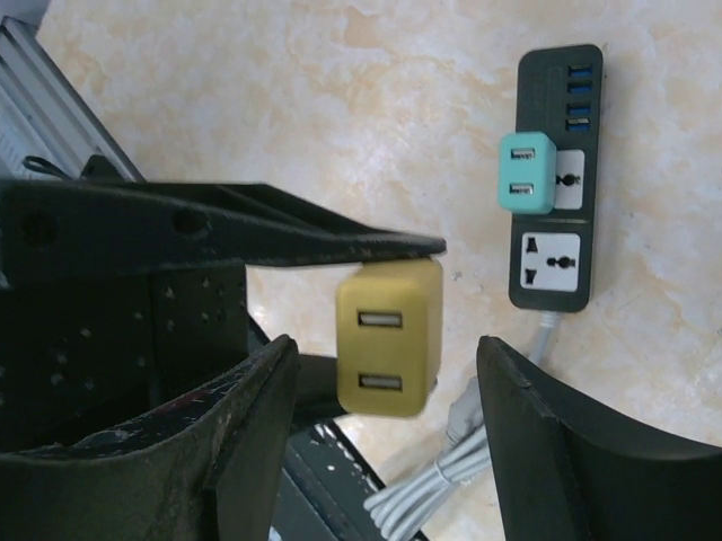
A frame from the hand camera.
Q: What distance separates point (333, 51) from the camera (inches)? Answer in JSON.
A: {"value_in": 15.1}
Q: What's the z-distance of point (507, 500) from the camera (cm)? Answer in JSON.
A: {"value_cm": 10.5}
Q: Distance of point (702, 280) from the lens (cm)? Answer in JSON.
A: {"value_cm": 27.6}
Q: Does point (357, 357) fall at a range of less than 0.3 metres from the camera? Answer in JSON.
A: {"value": true}
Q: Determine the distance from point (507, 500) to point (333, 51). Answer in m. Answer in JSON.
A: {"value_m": 0.359}
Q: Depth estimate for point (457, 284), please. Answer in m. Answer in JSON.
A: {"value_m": 0.351}
